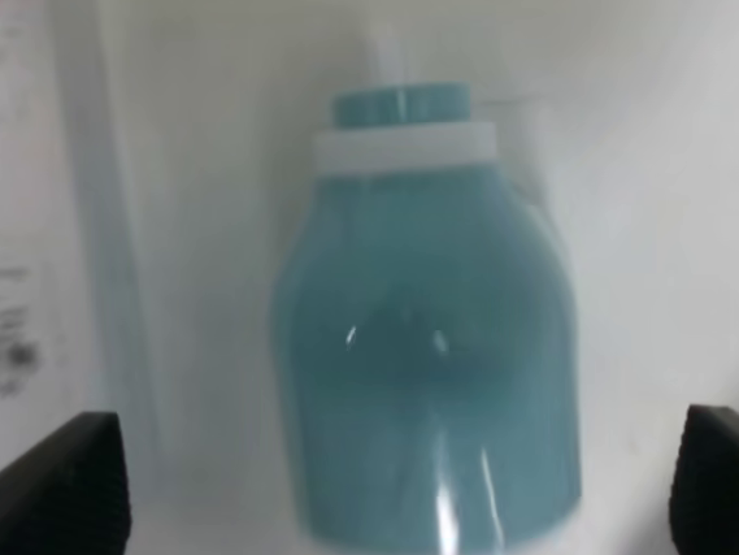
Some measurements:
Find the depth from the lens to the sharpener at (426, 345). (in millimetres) Around 205 mm
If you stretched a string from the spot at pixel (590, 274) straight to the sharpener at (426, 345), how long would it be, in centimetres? Around 4.6 cm
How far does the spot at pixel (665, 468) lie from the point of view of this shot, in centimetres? Around 11.3 cm
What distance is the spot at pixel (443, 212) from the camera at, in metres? Around 0.201 m
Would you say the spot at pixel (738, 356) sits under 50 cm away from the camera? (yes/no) Yes
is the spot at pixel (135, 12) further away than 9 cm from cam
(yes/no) Yes
